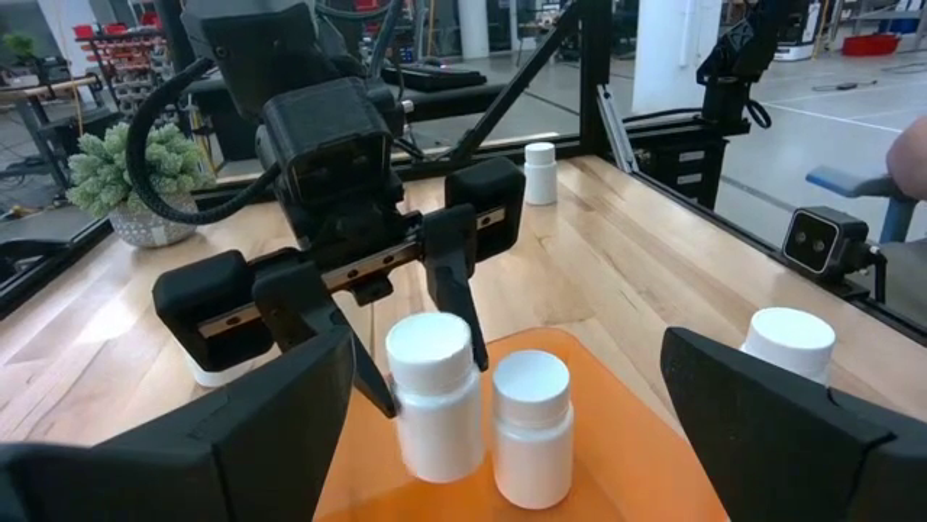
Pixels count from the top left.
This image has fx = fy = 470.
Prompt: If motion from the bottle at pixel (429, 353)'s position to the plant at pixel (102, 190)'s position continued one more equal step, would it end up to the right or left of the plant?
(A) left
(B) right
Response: A

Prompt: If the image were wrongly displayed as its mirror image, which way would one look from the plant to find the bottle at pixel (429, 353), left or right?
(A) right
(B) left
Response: B

